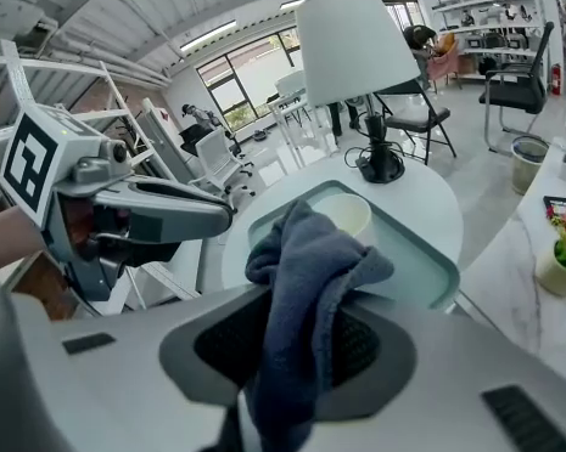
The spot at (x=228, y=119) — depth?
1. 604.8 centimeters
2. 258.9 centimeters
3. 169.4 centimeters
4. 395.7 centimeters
4
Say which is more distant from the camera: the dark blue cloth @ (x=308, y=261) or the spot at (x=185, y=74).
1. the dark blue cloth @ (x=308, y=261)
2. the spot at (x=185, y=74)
2
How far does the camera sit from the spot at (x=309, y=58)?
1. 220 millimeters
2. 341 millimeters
1
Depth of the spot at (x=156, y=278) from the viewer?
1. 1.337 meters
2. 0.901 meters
2
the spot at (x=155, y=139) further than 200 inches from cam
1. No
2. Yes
1
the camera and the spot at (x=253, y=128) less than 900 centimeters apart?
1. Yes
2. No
1
